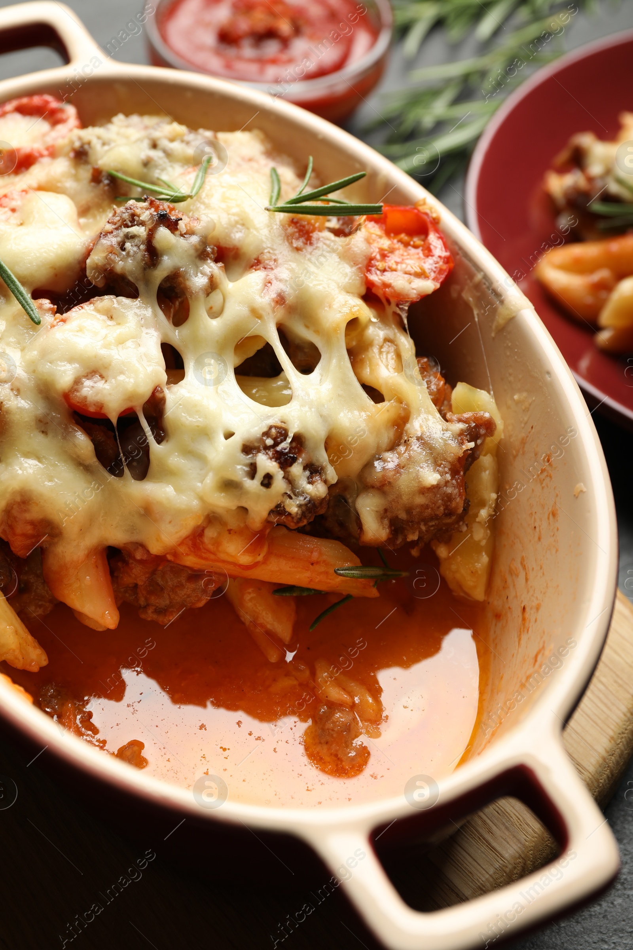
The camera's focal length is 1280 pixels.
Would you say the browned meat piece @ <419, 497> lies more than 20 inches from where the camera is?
No.
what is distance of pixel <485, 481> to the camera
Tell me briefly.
I'd estimate 12.1 inches.
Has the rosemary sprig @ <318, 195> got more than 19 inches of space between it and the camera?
No.
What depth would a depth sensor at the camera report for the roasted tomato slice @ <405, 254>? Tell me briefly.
12.0 inches from the camera.
